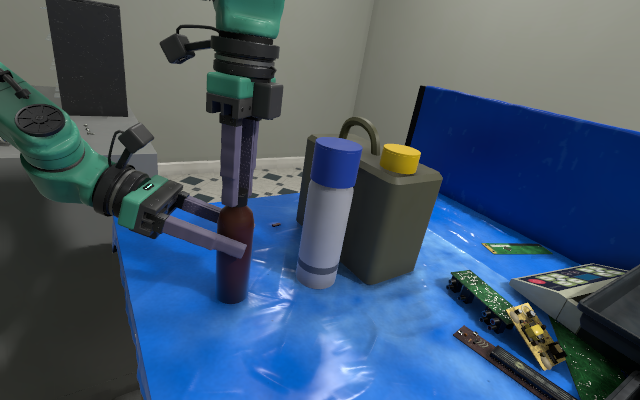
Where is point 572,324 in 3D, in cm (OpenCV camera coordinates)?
(38.1, 18.8, 51.4)

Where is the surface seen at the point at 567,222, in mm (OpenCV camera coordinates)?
(544, 49, 748)

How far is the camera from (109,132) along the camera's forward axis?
87.7 cm

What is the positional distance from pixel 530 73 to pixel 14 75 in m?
2.289

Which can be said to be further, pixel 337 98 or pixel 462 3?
pixel 337 98

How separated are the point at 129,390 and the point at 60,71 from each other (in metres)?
0.938

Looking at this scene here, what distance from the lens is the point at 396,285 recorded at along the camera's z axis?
0.567 metres

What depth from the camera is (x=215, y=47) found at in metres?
0.334

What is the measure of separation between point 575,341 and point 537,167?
42.0 cm

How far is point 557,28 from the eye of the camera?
1.823 m

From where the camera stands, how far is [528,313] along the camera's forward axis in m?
0.490

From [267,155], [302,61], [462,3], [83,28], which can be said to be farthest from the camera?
[267,155]

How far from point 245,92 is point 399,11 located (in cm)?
280.9

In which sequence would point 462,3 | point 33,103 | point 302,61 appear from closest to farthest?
1. point 33,103
2. point 462,3
3. point 302,61

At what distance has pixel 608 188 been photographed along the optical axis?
0.684 meters

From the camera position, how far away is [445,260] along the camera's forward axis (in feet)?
2.172

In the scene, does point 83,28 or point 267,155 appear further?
point 267,155

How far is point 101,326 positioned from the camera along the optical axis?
2.949 ft

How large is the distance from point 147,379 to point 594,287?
2.188ft

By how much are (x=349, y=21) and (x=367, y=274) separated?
282.4 cm

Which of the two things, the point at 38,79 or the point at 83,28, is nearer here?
the point at 83,28

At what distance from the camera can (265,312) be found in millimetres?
466

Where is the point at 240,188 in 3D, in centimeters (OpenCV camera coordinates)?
(-10.0, -1.4, 42.9)
